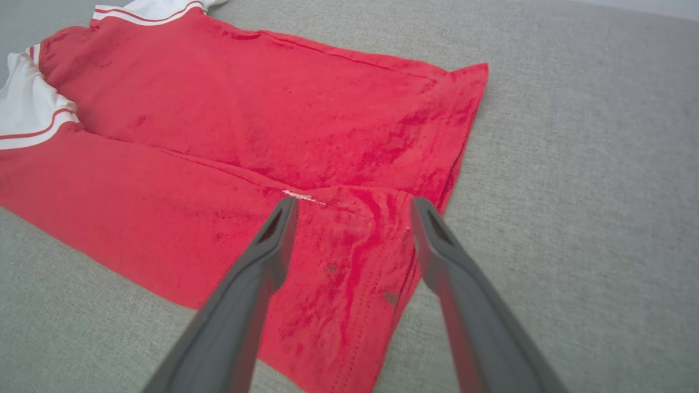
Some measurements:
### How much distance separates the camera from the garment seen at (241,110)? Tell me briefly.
Roughly 22.7 cm.

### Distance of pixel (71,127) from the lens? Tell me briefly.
Pixel (71,127) sits about 23.0 cm away.

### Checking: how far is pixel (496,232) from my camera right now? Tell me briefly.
That's 16.5 cm.

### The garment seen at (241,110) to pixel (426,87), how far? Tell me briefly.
My estimate is 14.5 cm.

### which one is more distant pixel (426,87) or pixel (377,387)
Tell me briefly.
Pixel (426,87) sits farther back.

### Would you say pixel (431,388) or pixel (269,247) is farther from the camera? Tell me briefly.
That would be pixel (431,388).

